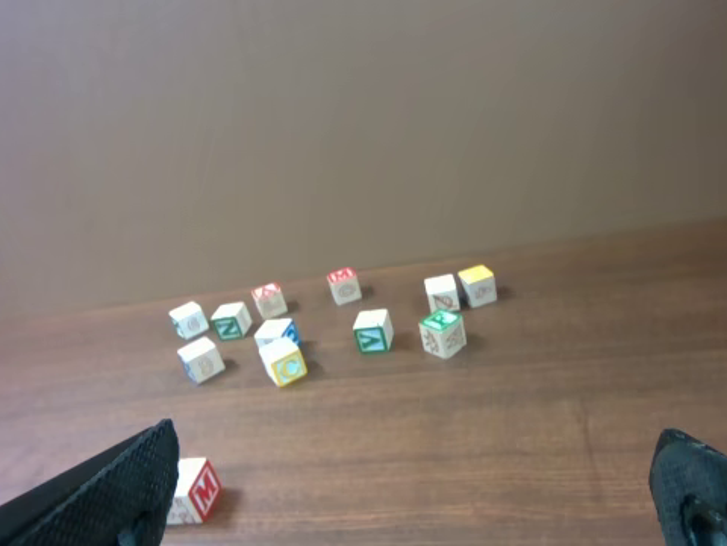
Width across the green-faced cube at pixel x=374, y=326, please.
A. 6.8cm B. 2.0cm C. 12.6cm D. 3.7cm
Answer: D
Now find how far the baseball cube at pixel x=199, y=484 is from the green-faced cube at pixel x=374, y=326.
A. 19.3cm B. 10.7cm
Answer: A
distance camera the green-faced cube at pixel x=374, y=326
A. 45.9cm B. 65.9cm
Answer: A
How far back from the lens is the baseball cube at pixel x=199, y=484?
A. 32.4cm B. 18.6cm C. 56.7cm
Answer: A
